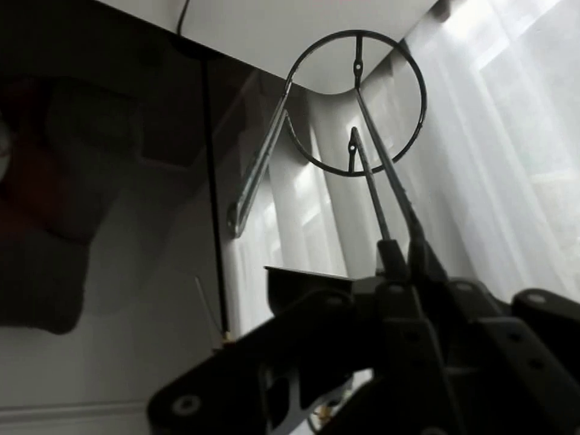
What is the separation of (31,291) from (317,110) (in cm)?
104.7

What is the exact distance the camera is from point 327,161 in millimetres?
1026

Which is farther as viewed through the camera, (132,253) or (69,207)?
(132,253)

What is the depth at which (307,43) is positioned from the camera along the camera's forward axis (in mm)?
890

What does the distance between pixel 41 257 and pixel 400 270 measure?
149.6cm

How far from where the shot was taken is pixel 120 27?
1.246 metres

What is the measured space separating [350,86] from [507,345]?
97.0 cm

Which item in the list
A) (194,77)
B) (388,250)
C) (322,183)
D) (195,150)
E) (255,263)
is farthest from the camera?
(195,150)

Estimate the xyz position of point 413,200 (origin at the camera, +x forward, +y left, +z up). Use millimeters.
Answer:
(830, -236, 32)

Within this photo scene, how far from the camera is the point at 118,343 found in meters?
1.689

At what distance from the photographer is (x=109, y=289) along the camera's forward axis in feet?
5.751

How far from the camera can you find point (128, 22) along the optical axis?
124.7cm

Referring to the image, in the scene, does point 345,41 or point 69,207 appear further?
point 69,207

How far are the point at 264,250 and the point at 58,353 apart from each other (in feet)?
2.828

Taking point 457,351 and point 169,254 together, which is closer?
point 457,351

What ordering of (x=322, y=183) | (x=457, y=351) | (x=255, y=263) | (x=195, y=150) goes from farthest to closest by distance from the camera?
1. (x=195, y=150)
2. (x=255, y=263)
3. (x=322, y=183)
4. (x=457, y=351)

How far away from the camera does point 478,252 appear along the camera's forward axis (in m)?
0.698

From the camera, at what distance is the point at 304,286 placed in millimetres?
526

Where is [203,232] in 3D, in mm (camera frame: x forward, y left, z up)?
(2066, 391, -68)

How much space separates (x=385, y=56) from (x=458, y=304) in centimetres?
95.1

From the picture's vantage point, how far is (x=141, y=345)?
1.724m

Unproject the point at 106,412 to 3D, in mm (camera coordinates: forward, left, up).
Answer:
(1566, 624, -668)

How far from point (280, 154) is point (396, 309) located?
1.140 meters
